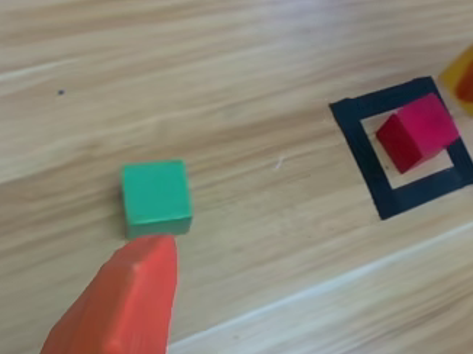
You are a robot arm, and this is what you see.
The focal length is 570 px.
If the camera were centred on the small rigid red cube at (421, 128) and should pan to centre the green cube at (157, 200), which pan direction would be an error, right or left?
Answer:
right
With image rows numbered from the top starting at zero, is the row number of the green cube at (157, 200) smaller than that of the small rigid red cube at (421, 128)?
Answer:
no
Which side of the small rigid red cube at (421, 128) would you tap to send it away from the middle of the picture, left or right?
Answer:
left
If a loop walks image rows from top to bottom, which of the small rigid red cube at (421, 128) or the green cube at (157, 200) does it hit first?
Answer:
the small rigid red cube
